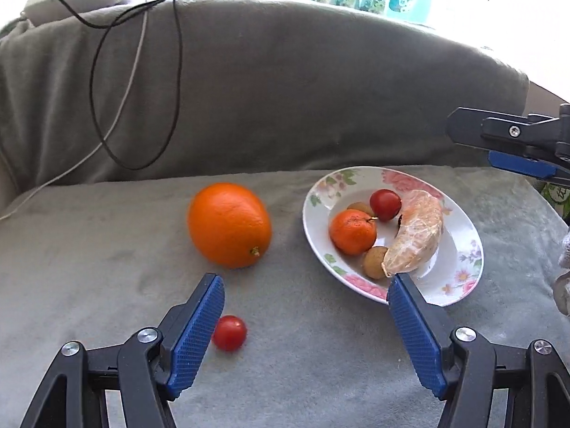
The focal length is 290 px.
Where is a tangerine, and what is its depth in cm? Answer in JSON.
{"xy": [227, 218], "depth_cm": 19.5}
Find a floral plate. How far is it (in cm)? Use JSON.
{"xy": [451, 274], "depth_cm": 22.8}
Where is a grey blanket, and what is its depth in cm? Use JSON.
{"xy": [321, 407], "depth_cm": 14.9}
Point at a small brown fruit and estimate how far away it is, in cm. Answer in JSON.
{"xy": [373, 259], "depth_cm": 22.3}
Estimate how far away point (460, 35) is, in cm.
109.5
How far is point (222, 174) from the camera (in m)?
0.341
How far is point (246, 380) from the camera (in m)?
0.158
